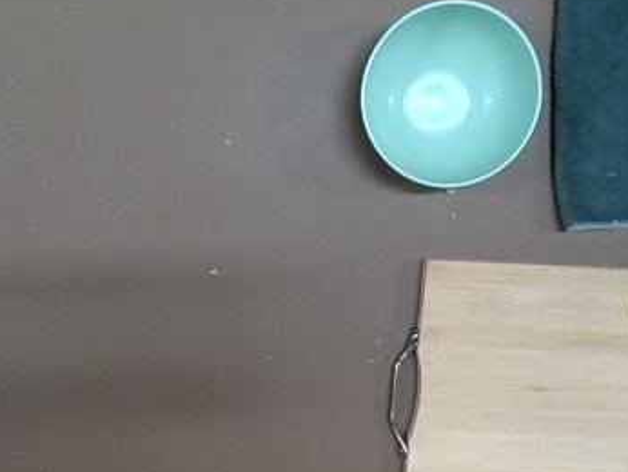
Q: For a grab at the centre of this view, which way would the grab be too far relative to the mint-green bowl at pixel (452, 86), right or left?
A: left
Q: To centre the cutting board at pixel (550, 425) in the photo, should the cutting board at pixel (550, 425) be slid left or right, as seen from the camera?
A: left
